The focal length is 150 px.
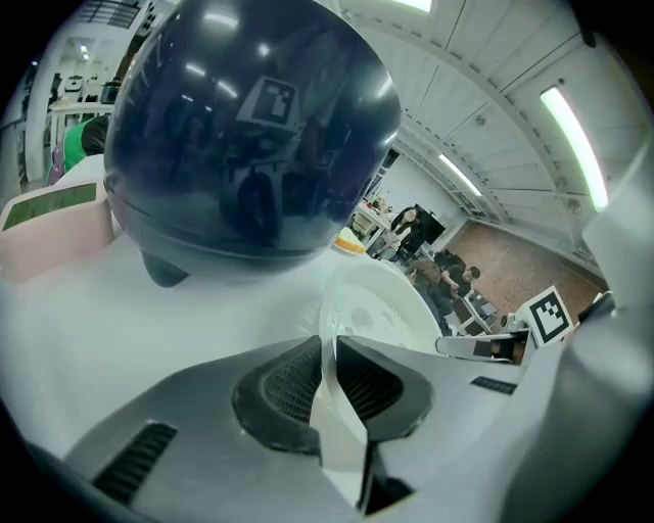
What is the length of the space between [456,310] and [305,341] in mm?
3140

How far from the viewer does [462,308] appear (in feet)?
6.99

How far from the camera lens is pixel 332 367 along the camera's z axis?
99 millimetres

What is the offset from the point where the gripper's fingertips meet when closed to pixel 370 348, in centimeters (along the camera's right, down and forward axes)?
(1.8, 0.0, -2.5)

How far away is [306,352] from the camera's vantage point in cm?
8.2

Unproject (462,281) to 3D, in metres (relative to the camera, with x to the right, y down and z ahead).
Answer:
(2.038, 0.312, 1.906)

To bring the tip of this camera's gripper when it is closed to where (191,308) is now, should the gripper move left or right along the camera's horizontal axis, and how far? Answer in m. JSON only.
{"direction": "left", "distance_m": 0.126}

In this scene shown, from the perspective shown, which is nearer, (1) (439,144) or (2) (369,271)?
(2) (369,271)

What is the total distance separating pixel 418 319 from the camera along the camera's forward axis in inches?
7.77

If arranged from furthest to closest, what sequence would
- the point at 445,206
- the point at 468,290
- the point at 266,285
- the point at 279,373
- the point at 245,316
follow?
the point at 445,206, the point at 468,290, the point at 266,285, the point at 245,316, the point at 279,373

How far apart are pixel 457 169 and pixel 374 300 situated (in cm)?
379.1

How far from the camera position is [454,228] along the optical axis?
395.6 centimetres

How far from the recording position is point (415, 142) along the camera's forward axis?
9.579ft

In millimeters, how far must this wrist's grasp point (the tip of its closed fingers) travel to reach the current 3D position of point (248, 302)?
99

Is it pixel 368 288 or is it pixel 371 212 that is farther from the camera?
pixel 371 212

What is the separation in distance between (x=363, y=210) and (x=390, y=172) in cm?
321.9

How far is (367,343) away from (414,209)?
232.5 centimetres

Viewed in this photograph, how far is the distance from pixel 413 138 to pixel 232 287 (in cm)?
452.2

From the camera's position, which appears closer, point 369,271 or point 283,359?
point 283,359

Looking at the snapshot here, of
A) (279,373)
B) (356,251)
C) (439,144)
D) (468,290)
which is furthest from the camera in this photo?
(439,144)

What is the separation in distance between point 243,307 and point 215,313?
0.095 feet

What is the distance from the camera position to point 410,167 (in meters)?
3.74

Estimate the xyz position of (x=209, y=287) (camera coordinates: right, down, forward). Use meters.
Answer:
(-0.118, 0.027, 0.131)

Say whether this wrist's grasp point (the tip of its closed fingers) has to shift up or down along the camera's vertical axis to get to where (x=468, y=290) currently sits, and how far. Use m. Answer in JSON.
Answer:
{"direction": "down", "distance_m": 0.413}

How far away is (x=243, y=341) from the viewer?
0.12 m

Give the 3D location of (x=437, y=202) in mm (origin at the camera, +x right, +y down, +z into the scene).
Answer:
(3256, -1740, 3874)

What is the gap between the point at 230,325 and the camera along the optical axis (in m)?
0.12
